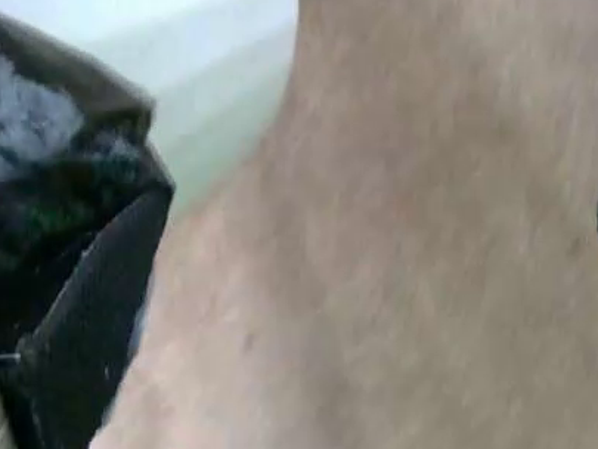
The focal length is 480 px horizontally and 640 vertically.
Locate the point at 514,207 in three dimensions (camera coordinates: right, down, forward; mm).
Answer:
(197, -12, 430)

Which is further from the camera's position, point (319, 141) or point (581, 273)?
point (319, 141)

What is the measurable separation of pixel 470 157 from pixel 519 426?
187 mm

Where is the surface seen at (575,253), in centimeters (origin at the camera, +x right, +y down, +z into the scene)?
(23.3, 1.8, 39.4)

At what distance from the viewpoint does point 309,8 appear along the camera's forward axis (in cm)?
61.6

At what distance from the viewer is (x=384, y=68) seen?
535mm

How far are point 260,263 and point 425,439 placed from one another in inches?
10.25

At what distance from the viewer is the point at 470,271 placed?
0.449m

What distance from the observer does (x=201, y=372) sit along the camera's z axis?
0.659 metres

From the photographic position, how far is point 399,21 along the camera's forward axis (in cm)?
52.9

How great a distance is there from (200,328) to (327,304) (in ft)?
0.700

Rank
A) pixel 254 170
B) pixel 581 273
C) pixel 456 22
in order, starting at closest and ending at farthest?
pixel 581 273 → pixel 456 22 → pixel 254 170

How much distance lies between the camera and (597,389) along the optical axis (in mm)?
373

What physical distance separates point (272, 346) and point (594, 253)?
35.4cm

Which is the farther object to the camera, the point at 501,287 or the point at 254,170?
the point at 254,170

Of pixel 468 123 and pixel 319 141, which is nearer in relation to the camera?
pixel 468 123

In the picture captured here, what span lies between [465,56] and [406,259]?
0.167 meters

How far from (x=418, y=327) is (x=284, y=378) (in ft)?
0.576

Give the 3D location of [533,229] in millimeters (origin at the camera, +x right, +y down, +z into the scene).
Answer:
(208, 3, 416)

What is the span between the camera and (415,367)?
47.2 centimetres

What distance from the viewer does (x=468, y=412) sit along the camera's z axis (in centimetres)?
43.4

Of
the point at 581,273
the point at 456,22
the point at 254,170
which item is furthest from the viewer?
the point at 254,170

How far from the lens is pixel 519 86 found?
439 mm
